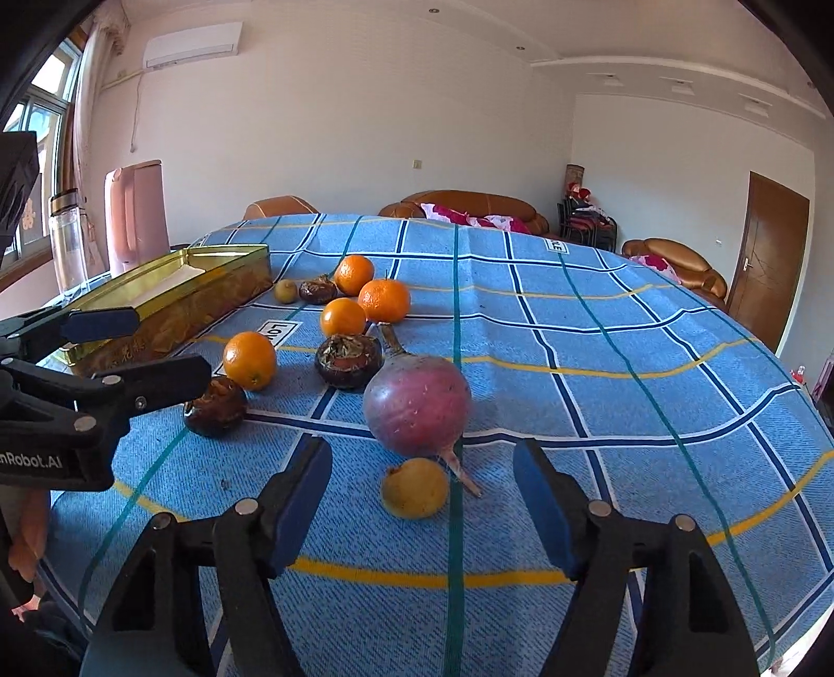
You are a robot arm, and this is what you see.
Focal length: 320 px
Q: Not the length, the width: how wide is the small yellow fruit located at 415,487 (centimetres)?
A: That'd be about 2.7 centimetres.
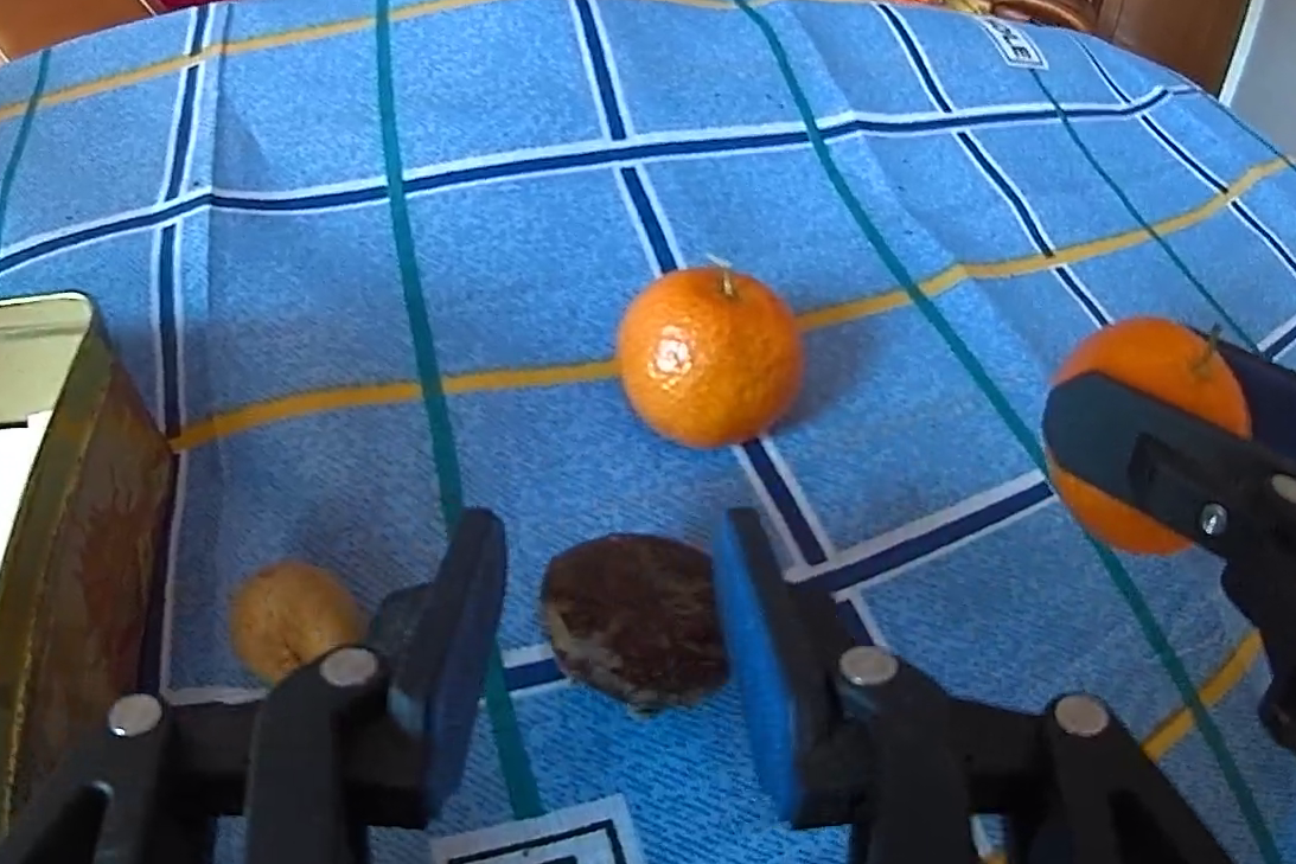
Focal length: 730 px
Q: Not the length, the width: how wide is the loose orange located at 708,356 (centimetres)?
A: That'd be about 4.6 centimetres.
